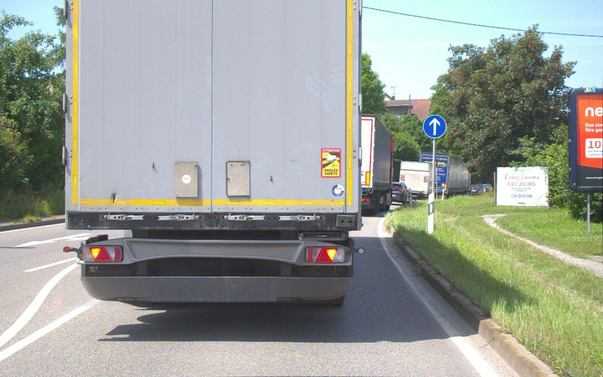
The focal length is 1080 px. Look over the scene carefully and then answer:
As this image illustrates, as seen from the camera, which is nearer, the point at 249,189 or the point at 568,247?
the point at 249,189

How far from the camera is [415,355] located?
29.2 feet

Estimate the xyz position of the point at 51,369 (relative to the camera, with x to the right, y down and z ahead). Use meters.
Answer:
(-1.94, 1.43, 8.42)

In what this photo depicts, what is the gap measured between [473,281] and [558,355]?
15.7 feet

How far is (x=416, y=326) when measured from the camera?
10.5 m

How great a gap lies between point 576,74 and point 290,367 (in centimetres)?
4687

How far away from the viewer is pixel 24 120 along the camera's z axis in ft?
108

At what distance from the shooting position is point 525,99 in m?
52.0

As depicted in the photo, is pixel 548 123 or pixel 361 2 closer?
pixel 361 2

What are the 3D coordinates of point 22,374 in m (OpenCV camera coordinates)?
(-2.08, 1.42, 8.06)

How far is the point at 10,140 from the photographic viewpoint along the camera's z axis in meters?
29.9

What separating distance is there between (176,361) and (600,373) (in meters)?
3.37

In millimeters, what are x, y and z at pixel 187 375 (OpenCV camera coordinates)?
(-870, 1481, 8387)

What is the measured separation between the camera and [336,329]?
1028 centimetres

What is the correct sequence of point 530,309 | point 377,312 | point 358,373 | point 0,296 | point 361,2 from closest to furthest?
point 358,373
point 361,2
point 530,309
point 377,312
point 0,296

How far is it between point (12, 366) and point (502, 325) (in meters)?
4.25

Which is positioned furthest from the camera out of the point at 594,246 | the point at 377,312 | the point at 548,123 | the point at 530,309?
the point at 548,123

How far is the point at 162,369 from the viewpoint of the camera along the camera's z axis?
8.30 meters

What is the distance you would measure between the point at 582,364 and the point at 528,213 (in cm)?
3531

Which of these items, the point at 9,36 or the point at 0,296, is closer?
the point at 0,296

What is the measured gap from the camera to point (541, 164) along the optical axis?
4860 cm

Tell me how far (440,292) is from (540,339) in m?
5.26

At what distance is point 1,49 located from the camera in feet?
113
